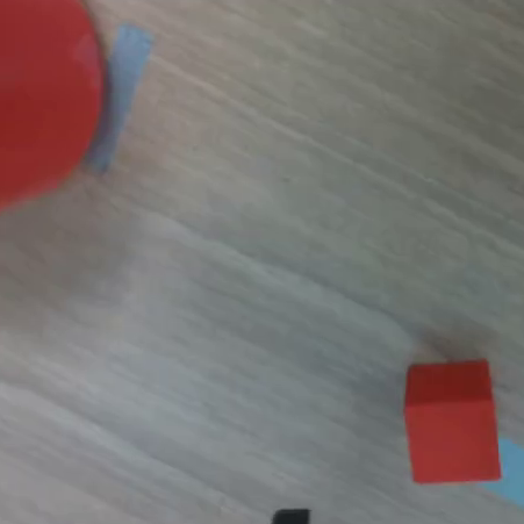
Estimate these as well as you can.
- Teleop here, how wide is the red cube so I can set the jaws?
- 1.0in
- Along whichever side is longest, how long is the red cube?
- 1.4in
